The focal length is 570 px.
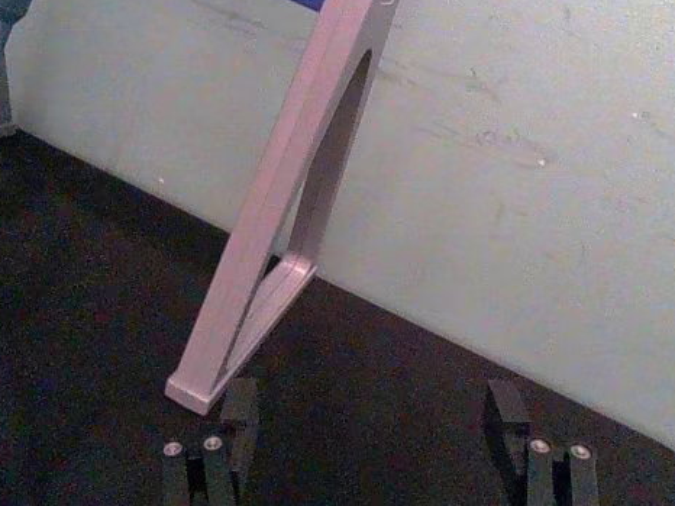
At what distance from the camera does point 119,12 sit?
41.9 centimetres

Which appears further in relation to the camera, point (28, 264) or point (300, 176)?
point (28, 264)

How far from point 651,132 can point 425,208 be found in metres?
0.153

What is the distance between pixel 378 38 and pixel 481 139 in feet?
0.418

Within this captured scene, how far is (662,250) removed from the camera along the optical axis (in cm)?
37.4

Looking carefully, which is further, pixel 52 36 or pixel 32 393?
pixel 52 36

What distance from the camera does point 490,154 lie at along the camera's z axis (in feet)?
1.253

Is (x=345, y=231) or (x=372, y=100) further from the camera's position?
(x=345, y=231)

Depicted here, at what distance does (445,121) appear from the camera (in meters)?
0.382

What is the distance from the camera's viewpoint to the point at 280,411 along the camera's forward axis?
0.325 meters

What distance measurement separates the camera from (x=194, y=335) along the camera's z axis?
0.298 meters

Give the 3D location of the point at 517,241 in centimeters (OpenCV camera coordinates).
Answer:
(12.7, -0.8, 39.9)

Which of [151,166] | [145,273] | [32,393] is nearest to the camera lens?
[32,393]

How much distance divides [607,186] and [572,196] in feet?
0.073

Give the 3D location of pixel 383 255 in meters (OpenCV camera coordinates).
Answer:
(0.035, 0.002, 0.433)

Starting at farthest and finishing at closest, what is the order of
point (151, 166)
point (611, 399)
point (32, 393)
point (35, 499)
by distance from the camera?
point (151, 166) > point (611, 399) > point (32, 393) > point (35, 499)

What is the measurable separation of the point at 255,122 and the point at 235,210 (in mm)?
76

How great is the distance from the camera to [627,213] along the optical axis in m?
0.371

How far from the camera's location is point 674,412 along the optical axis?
416 mm

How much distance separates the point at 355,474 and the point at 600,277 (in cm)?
21.7

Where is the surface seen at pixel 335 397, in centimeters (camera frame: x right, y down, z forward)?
(-0.1, 8.6, 34.7)

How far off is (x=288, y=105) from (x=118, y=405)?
17.2 cm

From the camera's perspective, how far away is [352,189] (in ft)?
1.373
